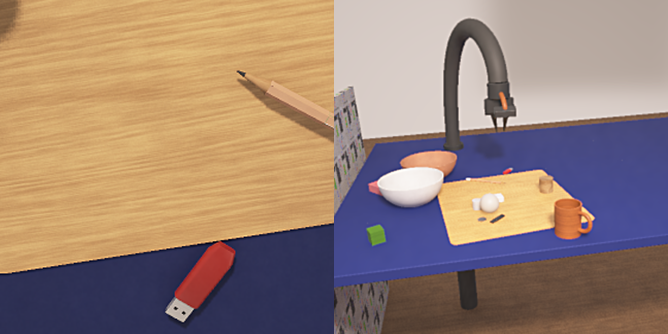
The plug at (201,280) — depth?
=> 26.8 centimeters
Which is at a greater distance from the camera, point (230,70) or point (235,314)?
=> Point (235,314)
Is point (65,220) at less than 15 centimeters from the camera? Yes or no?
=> No
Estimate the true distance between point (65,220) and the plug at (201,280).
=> 7.9 centimeters
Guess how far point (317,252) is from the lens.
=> 26.5 centimeters
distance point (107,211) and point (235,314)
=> 9.5 centimeters
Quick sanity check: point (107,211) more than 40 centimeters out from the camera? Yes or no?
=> No
